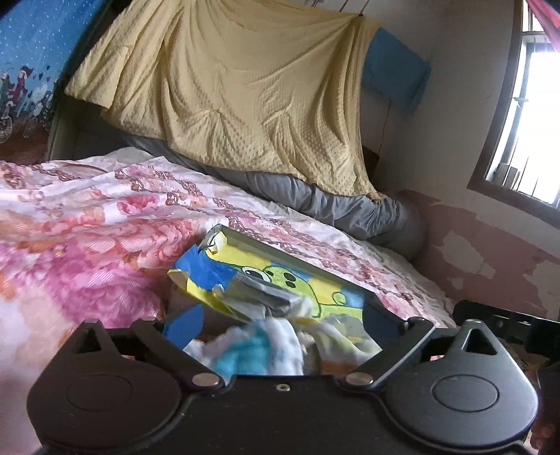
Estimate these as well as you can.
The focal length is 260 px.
The distance between the lens and point column 404, row 160 is 1.71 m.
The distance from the camera to point column 459, row 341 is 0.07 m.
The depth at point column 332, row 52 is 1.42 m.
In this photo, of point column 257, row 154 and point column 427, row 225, the more distant one is point column 427, row 225.
Going straight from point column 404, row 160 to point column 332, row 52 covers 0.93 m.
The camera sees point column 206, row 279 at a depth of 0.35 m.
In this image, the depth of point column 286, row 89 is roughly 1.30 m.
